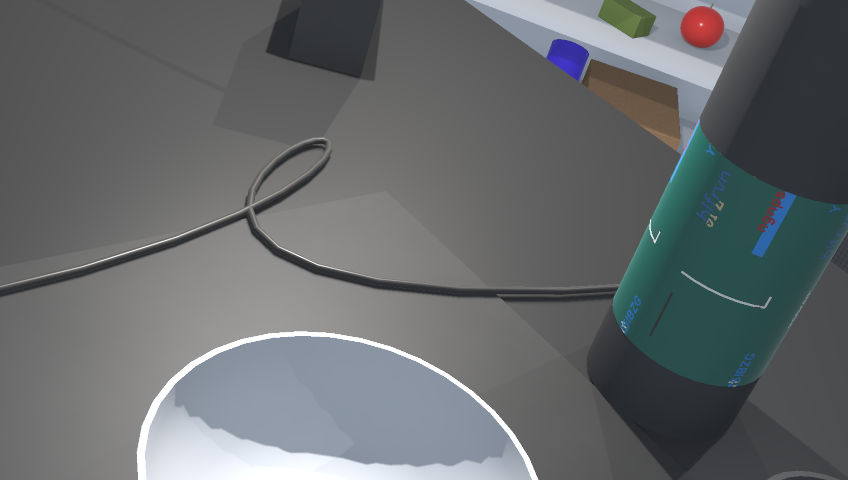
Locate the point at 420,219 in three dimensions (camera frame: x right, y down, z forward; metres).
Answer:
(-0.002, -0.013, 0.696)

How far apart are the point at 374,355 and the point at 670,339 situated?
0.15 meters

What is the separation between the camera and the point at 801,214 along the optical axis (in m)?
0.51

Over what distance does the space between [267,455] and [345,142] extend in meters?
0.31

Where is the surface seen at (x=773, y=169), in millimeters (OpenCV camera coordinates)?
(158, -32, 500)

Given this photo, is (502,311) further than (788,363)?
No

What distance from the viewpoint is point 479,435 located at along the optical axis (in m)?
0.50

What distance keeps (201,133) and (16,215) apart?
5.93 inches

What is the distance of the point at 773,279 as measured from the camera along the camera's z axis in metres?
0.53

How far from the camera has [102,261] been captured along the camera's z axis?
0.57 m

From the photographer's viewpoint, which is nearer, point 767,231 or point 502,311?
point 767,231

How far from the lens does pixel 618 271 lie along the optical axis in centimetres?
71.1

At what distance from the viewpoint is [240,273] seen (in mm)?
597

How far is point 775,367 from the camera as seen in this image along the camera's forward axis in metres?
0.67

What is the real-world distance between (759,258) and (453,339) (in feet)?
0.56

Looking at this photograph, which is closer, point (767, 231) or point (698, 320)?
point (767, 231)

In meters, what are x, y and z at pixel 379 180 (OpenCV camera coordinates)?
(-0.029, -0.039, 0.720)

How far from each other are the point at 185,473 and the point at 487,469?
0.13 meters

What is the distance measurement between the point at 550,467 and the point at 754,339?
120 millimetres

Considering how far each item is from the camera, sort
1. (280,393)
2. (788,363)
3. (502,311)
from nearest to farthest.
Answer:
(280,393)
(502,311)
(788,363)

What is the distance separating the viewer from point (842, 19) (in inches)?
18.23

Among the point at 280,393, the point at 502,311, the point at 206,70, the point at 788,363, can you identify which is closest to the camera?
the point at 280,393

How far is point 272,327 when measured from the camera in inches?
22.36
